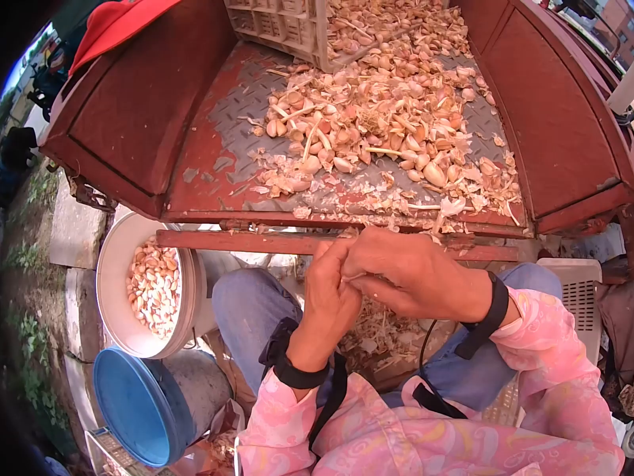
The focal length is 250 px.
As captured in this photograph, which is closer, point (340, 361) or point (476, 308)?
point (476, 308)

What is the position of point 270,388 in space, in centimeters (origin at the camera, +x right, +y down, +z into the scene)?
(-5.6, 16.5, 23.2)

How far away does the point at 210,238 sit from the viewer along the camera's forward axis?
318 mm

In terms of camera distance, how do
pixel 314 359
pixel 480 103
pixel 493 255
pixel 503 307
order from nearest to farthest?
pixel 503 307, pixel 314 359, pixel 493 255, pixel 480 103

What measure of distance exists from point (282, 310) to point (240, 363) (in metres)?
0.108

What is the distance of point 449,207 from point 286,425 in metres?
0.346

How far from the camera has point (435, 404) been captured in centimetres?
27.8

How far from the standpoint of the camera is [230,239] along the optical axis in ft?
1.038

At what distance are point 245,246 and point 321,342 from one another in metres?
0.163

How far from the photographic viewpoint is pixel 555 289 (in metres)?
0.208

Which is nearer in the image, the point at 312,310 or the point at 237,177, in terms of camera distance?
the point at 312,310

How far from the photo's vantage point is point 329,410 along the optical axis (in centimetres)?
31.9

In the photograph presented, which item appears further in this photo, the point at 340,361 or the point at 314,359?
the point at 340,361

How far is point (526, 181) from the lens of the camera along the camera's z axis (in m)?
0.304

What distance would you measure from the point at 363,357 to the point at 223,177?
569mm

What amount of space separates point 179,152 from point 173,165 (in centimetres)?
2.9

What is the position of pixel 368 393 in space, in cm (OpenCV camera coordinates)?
(7.8, 25.4, 33.5)

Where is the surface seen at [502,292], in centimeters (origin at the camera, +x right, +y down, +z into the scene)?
(16.9, 5.0, 17.3)

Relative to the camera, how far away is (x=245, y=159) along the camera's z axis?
353 mm

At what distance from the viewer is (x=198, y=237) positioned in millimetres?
320

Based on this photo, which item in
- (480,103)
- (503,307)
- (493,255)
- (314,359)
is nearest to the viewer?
(503,307)

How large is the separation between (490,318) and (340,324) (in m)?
0.144

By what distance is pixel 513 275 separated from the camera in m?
0.277
